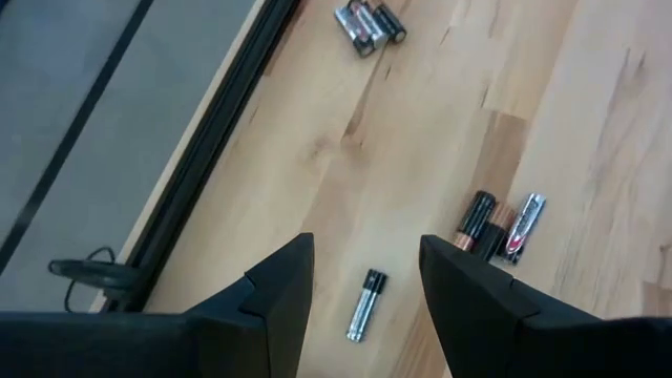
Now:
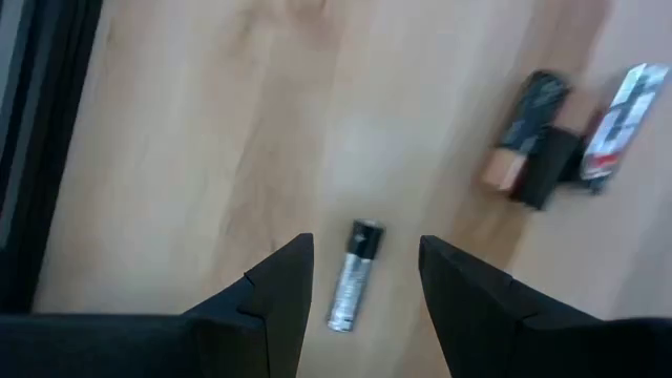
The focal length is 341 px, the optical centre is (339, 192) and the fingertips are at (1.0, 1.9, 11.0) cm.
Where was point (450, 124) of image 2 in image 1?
[431, 217]
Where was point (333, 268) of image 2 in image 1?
[353, 297]
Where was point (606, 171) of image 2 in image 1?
[517, 249]
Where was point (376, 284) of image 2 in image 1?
[380, 310]
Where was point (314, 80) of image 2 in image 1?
[353, 185]
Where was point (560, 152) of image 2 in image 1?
[492, 237]
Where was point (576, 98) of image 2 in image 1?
[502, 207]
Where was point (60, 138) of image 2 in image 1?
[192, 203]
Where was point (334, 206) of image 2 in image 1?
[357, 260]
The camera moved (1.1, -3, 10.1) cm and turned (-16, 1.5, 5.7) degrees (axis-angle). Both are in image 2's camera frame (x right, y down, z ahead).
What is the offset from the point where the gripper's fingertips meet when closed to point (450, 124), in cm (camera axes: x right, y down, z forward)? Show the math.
Match in image 1: (431, 217)
Lens distortion: small
With the camera's turn undone = (431, 217) rotated by (16, -1.5, -5.7) degrees = (421, 112)
Disparity in x = 421 - 450 = -29 px
Pixels from centre = 421 - 339 = 82 px
Depth = (focal length * move right - pixels from centre * move ahead) / disparity = (341 * 1.1 - 82 * 10.1) / (-29) = (375.1 - 828.2) / (-29) = -453.1 / (-29) = 15.6 cm
Right of the camera = (x - centre x) * depth / focal length = (450 - 339) * 15.6 / 341 = 5.1 cm
Down from the camera = (y - centre y) * depth / focal length = (124 - 192) * 15.6 / 341 = -3.1 cm
Offset = (right, down, depth) - fingertips = (5.1, -3.1, 15.6) - (1.0, 1.9, 11.0) = (4.1, -5.0, 4.6) cm
Between the fingers? no
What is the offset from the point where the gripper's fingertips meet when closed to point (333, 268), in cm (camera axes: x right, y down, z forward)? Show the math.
Match in image 1: (353, 297)
Lens distortion: small
With the camera's turn undone = (353, 297) rotated by (16, -1.5, -5.7) degrees = (349, 197)
Disparity in y = 197 - 268 = -71 px
Pixels from centre = 197 - 192 = 5 px
Depth = (focal length * move down - pixels from centre * move ahead) / disparity = (341 * (-3) - 5 * 10.1) / (-71) = (-1023 - 50.5) / (-71) = -1073.5 / (-71) = 15.1 cm
Right of the camera = (x - centre x) * depth / focal length = (333 - 339) * 15.1 / 341 = -0.3 cm
Down from the camera = (y - centre y) * depth / focal length = (268 - 192) * 15.1 / 341 = 3.4 cm
Offset = (right, down, depth) - fingertips = (-0.3, 3.4, 15.1) - (1.0, 1.9, 11.0) = (-1.3, 1.5, 4.1) cm
Between the fingers? no
